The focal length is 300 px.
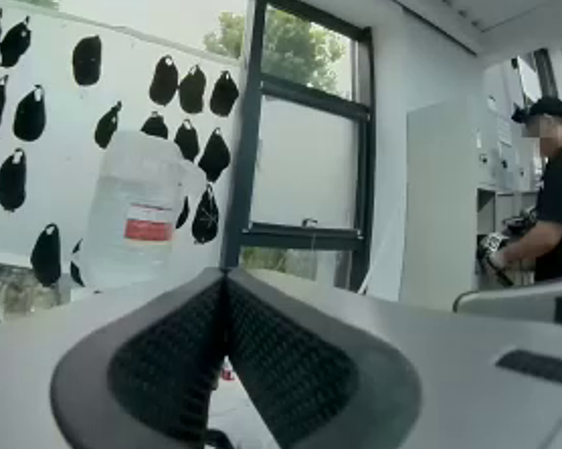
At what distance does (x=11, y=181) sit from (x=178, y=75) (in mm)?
955

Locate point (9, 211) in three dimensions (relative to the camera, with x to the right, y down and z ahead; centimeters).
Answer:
(-115.3, 2.8, 102.9)

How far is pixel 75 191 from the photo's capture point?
1.17 m

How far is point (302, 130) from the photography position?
1.74 metres

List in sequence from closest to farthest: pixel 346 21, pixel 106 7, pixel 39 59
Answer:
pixel 39 59 < pixel 106 7 < pixel 346 21

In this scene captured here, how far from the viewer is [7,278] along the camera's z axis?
1068mm

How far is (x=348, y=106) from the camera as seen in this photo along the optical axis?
6.109ft

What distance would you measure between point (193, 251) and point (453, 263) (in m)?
1.29

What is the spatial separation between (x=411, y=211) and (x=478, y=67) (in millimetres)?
1764

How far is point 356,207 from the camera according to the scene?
6.528ft

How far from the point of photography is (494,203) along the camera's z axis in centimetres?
164.1

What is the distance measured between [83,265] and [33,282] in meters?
0.66

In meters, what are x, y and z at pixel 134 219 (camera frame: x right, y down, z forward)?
(-0.386, 0.002, 0.769)

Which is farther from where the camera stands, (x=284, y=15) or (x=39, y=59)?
(x=284, y=15)

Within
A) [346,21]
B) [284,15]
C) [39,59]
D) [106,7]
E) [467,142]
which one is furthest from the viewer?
[346,21]

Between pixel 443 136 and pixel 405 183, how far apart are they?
0.34 metres

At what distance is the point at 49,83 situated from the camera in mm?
1016

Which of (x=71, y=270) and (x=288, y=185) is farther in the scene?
(x=288, y=185)

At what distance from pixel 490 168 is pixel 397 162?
520 mm

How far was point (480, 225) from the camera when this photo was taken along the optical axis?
160.7cm

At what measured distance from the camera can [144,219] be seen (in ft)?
2.58

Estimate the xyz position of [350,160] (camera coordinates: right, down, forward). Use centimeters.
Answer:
(45.3, -39.0, 195.3)

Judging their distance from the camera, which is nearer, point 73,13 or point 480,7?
point 73,13
